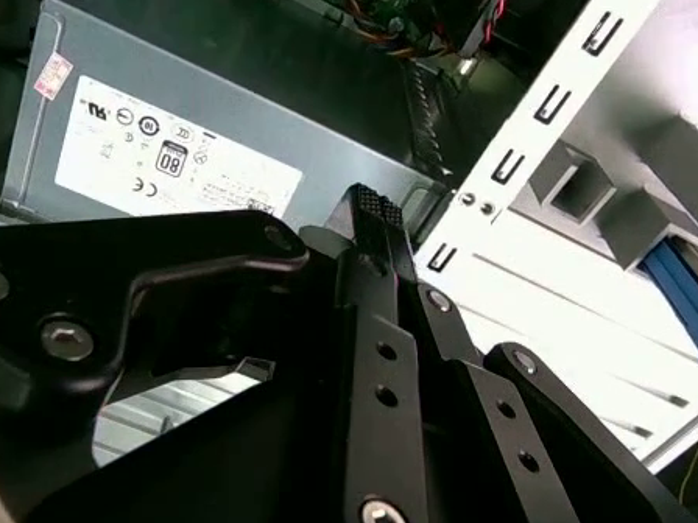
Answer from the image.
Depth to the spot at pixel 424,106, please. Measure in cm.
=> 27.3 cm
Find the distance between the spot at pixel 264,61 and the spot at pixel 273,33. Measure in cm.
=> 3.7 cm
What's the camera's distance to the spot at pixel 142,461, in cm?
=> 6.7 cm
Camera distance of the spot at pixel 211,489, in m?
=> 0.067 m
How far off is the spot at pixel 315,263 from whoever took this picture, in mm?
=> 124 mm
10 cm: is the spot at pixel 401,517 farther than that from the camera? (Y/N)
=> N
